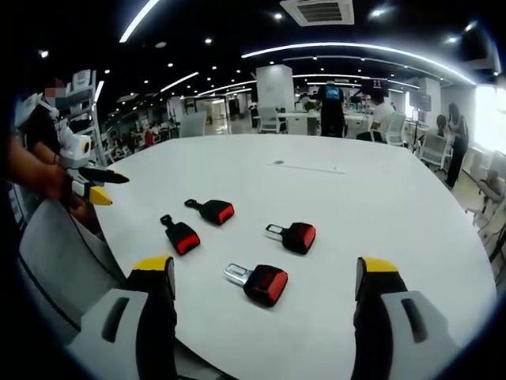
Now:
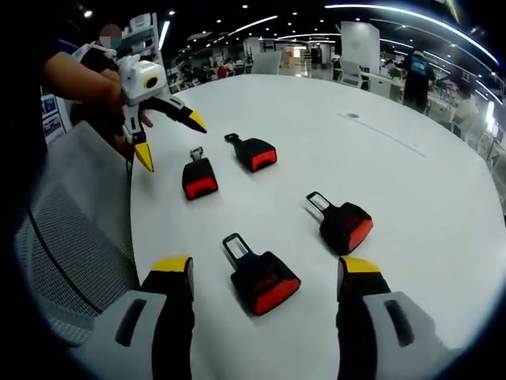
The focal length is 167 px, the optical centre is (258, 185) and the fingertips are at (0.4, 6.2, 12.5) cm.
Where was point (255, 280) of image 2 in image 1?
[261, 280]
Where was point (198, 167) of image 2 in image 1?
[179, 229]
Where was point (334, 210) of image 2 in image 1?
[287, 231]
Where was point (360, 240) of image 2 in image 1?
[311, 240]
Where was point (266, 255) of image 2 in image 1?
[258, 267]
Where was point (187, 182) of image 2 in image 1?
[177, 242]
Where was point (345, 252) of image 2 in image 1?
[305, 251]
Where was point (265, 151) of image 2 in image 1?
[225, 207]
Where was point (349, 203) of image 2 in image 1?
[295, 223]
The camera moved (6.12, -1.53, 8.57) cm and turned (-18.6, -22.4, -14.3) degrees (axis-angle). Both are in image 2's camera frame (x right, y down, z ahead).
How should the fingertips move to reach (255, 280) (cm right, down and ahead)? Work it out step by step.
In image 1: (261, 280)
Lens distortion: too large to triangulate
Depth ≈ 12.3 cm
Right of the camera ≈ -0.3 cm
Down from the camera ≈ 7.9 cm
From the fingertips = (right, down, depth) - fingertips = (-0.3, 7.9, 12.3) - (0.4, 6.2, 12.5) = (-0.7, 1.7, -0.2) cm
Between the fingers? maybe
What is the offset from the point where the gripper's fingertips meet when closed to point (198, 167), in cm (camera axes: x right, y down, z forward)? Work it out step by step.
In image 1: (179, 229)
Lens distortion: too large to triangulate
Depth ≈ 25.2 cm
Right of the camera ≈ -9.5 cm
Down from the camera ≈ -2.8 cm
From the fingertips = (right, down, depth) - fingertips = (-9.5, -2.8, 25.2) - (0.4, 6.2, 12.5) = (-9.9, -9.0, 12.7) cm
Between the fingers? no
